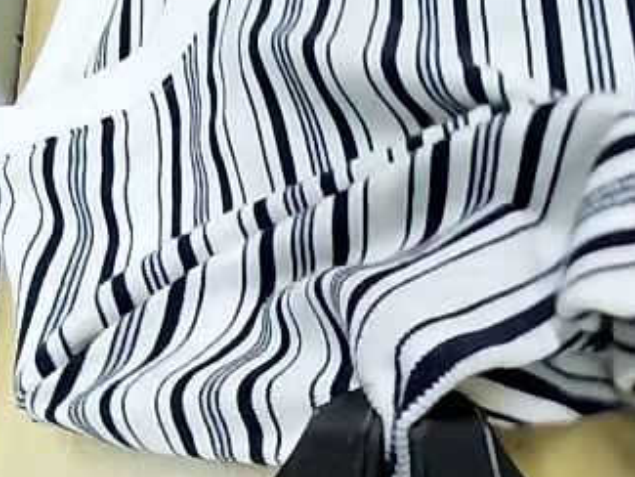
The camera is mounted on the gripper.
Depth to the point at x=380, y=307, please. Answer: Approximately 107 mm
What's the camera depth reading for the point at x=563, y=141? Answer: Approximately 107 mm
How much distance lies between the point at x=180, y=102 and the point at x=538, y=53, point to point? Answer: Approximately 97 mm
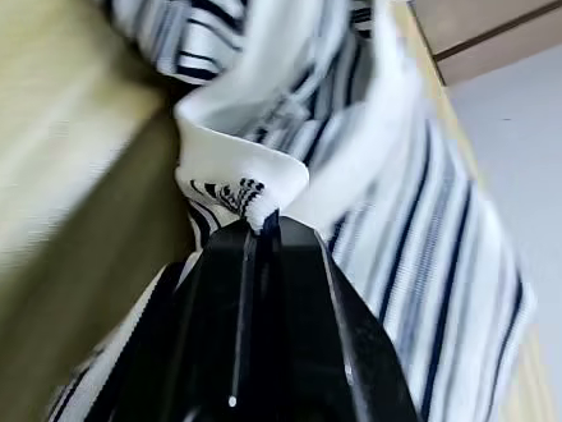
Depth to the point at x=369, y=233, please. Answer: Approximately 137 mm
What's the camera depth reading for the point at x=332, y=137? Answer: Approximately 125 mm
How much distance lies between the point at x=69, y=275 and the point at x=369, y=233, point to point? Answer: Approximately 94 mm
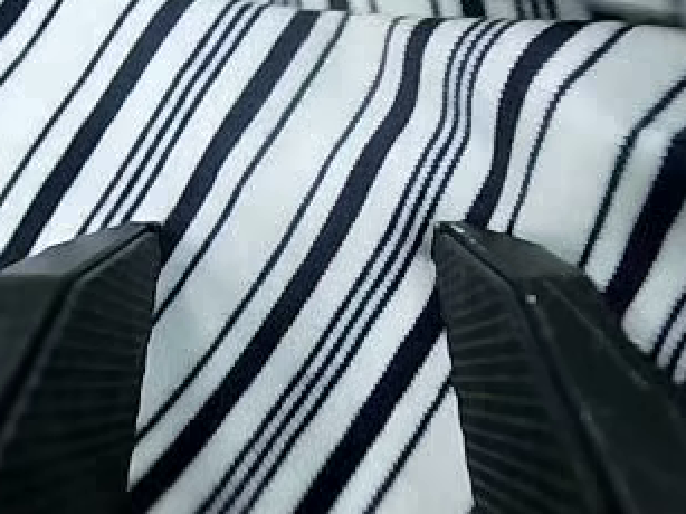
Depth to the point at x=262, y=54, please. Answer: Approximately 114 mm
What's the camera depth reading for the point at x=153, y=253? Answer: Approximately 86 mm
How much distance lies between the point at x=153, y=253 and the point at x=262, y=54, point to point? Answer: Approximately 46 mm
